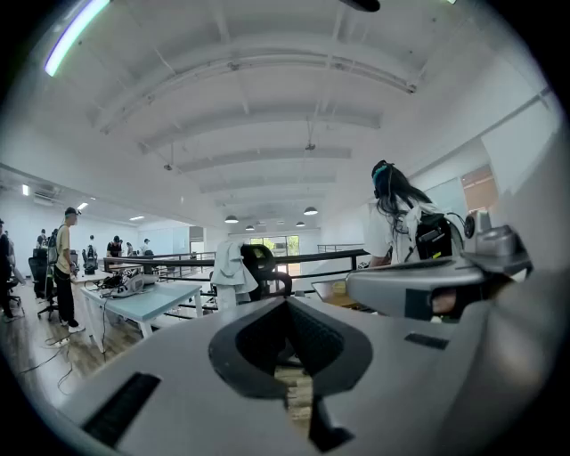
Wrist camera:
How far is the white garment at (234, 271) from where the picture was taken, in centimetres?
60 centimeters
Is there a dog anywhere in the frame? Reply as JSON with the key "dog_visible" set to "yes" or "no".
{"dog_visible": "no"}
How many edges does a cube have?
12 edges
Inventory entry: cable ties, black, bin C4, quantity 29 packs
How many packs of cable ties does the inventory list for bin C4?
The inventory lists 29 packs of cable ties in bin C4.
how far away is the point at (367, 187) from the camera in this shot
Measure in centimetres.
358 centimeters
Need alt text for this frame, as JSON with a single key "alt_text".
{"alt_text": "Wide fisheye shot from a gripper camera in a white workshop-like room with people, tables and hanging lamps"}
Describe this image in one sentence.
A fisheye view over a grey gripper shows a bright white room with a ribbed ceiling, a table with equipment on it, a person with long dark hair on the right and several people standing on the left.
